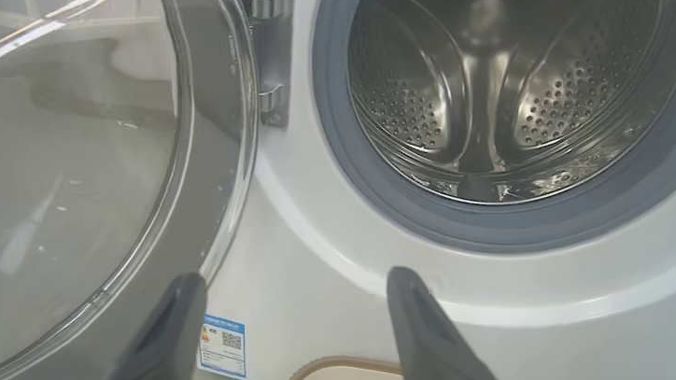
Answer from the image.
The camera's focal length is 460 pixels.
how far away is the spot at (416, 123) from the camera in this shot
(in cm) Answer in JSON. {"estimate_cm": 70}
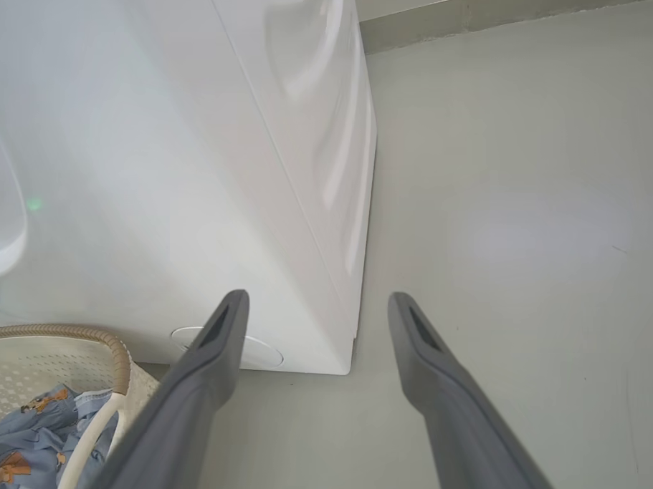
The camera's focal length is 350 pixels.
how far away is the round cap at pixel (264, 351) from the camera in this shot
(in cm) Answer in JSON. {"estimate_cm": 31}
